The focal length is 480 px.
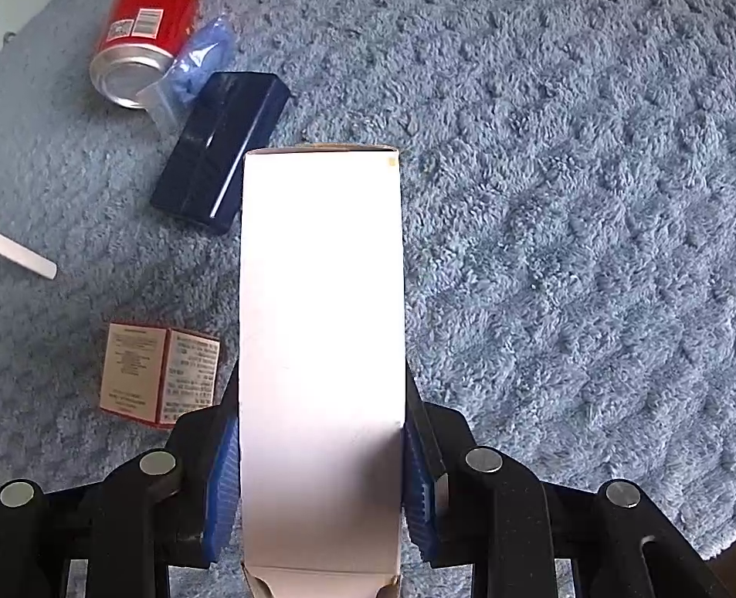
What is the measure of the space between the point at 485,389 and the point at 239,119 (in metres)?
0.18

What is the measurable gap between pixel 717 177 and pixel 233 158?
237 millimetres

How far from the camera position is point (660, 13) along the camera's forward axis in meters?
0.19

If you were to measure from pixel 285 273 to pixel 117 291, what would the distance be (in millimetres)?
203

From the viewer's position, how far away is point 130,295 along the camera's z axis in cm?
25.2

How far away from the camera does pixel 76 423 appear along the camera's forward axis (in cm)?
24.6

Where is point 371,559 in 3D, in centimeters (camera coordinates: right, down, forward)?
(0.2, 6.1, 9.9)

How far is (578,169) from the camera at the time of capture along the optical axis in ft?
0.61

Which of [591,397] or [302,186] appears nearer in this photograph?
[302,186]

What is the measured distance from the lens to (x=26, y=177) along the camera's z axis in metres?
0.32

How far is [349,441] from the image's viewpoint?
10.0cm

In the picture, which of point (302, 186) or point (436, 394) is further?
point (436, 394)

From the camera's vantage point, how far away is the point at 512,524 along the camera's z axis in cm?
6.7

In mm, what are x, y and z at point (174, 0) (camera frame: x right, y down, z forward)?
(-123, -195, 247)

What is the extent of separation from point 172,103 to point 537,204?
200mm

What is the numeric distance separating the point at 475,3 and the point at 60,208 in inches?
12.39

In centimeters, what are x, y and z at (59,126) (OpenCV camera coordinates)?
(-26.1, -14.4, 32.3)

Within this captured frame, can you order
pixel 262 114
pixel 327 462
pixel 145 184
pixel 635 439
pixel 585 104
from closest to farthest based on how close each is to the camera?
pixel 327 462 → pixel 635 439 → pixel 585 104 → pixel 262 114 → pixel 145 184

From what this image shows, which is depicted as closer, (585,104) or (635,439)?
(635,439)

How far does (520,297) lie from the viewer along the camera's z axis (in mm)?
188

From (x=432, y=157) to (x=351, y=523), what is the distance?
164 mm

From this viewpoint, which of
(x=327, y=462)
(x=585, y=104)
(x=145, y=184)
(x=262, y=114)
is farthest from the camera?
(x=145, y=184)

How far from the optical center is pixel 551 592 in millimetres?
54
